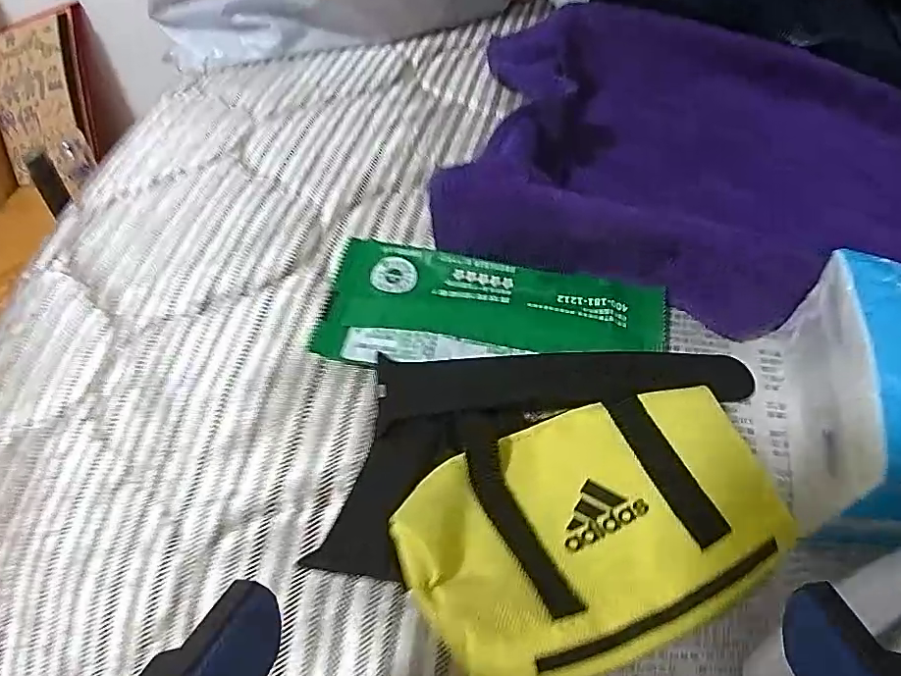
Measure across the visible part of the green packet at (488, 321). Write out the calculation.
Real span ≈ 12.4 cm
Edges: (330, 296), (664, 349)
Span in the image = √((664 − 330)² + (349 − 296)²) = 338 px
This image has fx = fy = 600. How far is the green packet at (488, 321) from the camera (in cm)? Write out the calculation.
Distance = focal length × real span ÷ span in the image = 600 × 12.4 ÷ 338 = 22.0 cm
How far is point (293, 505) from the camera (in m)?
0.180
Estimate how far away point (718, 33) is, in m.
0.300
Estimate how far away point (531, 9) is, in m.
0.373
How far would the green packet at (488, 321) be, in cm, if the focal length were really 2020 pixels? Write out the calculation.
Distance = focal length × real span ÷ span in the image = 2020 × 12.4 ÷ 338 = 74.1 cm
